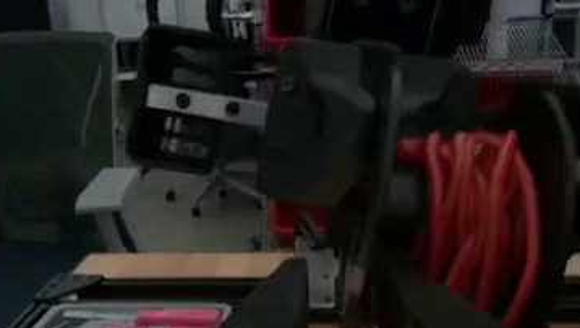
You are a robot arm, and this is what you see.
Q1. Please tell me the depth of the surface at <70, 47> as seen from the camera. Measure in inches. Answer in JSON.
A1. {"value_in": 56.1}

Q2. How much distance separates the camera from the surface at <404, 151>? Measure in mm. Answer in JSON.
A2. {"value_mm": 124}

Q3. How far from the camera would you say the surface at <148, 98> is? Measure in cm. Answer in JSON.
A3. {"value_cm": 20.8}

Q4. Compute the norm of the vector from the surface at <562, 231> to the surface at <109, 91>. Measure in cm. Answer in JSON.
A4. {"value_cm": 143.7}

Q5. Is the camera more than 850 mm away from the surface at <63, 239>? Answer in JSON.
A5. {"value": true}

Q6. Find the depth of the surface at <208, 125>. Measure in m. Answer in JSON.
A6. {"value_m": 0.210}

